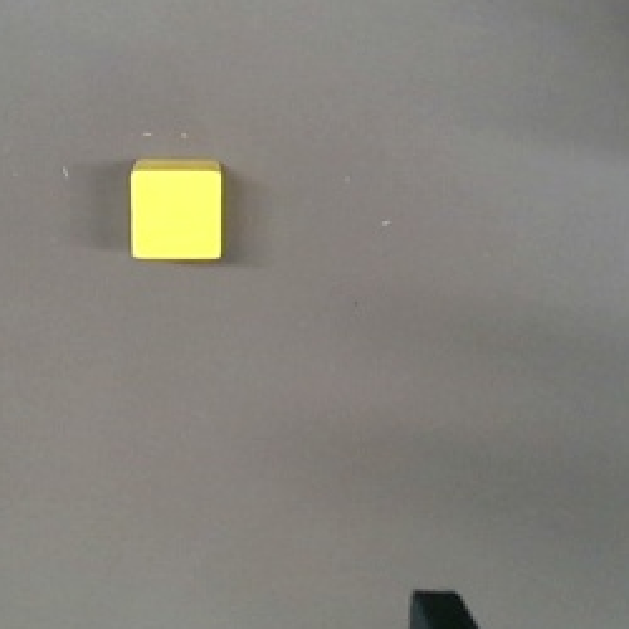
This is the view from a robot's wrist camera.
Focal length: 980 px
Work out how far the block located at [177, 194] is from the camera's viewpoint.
531 mm.
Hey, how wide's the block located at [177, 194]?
49 mm.
